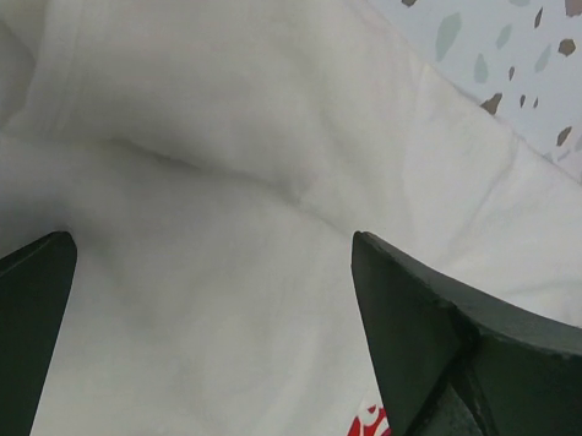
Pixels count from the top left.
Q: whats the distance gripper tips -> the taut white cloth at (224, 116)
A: About 43 millimeters.
